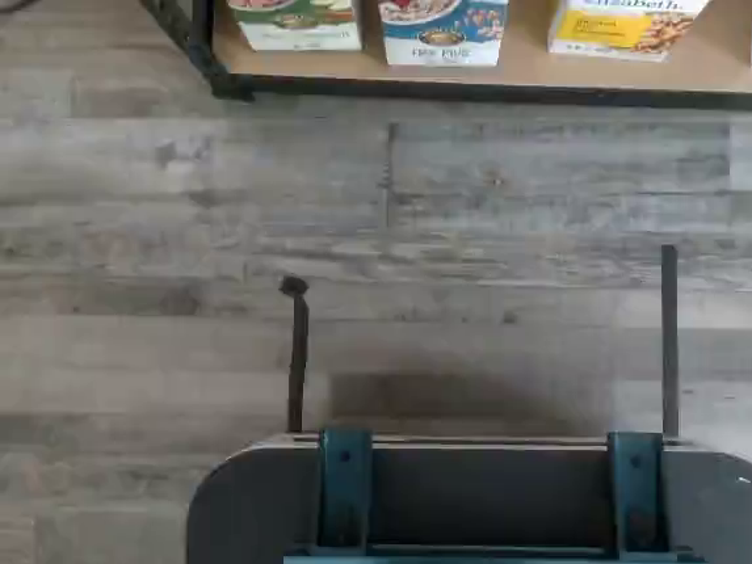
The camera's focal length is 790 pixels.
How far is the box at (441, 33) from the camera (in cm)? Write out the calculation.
Physical span: about 12.5 cm
Opposite edges: (382, 33), (503, 33)
Apparent span = 503 - 382 = 121 px
Distance from the camera = focal length * physical span / apparent span = 790 * 12.5 / 121 = 81.6 cm
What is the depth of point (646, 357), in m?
0.985
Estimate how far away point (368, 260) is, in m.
0.993
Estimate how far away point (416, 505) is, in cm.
66.5
